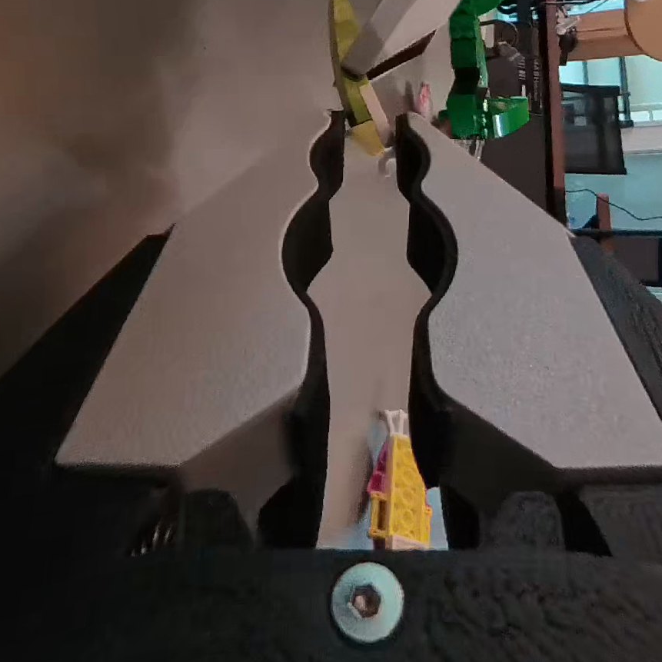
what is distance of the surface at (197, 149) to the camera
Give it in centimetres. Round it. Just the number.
15
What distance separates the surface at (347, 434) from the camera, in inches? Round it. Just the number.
10
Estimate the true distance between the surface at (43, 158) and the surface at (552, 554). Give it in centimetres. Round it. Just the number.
10
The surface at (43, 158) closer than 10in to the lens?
Yes.
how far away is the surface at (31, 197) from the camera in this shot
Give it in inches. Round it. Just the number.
4
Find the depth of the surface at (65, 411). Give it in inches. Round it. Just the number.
3
